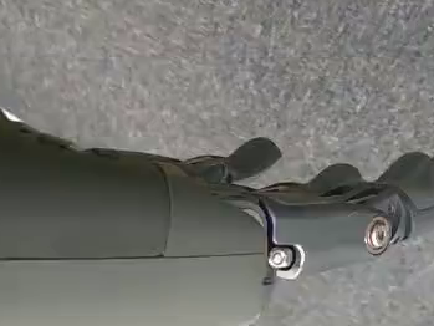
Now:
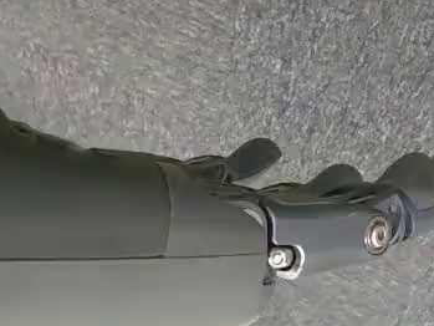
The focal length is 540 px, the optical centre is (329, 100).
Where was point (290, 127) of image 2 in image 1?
[267, 92]
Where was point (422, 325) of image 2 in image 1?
[386, 288]
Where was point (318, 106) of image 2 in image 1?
[296, 73]
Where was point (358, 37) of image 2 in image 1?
[339, 8]
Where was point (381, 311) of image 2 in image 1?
[347, 273]
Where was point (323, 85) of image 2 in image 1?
[302, 52]
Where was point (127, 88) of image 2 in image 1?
[105, 44]
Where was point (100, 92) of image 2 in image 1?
[77, 47]
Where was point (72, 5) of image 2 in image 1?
out of view
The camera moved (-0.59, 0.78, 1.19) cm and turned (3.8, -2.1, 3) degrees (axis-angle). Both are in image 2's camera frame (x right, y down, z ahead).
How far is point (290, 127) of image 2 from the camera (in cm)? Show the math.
Match in image 1: (267, 92)
Lens distortion: small
With the camera's turn undone = (267, 92) rotated by (-3.8, 2.1, -3) degrees = (288, 131)
Shift in y = 131 - 127 = 4 px, too small to triangulate
Depth ≈ 100.3 cm
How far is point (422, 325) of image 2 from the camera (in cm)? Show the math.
Match in image 1: (386, 288)
Lens distortion: small
With the camera's turn undone = (386, 288) rotated by (-3.8, 2.1, -3) degrees = (419, 326)
Shift in x = 419 - 422 = -3 px, too small to triangulate
Depth ≈ 120.8 cm
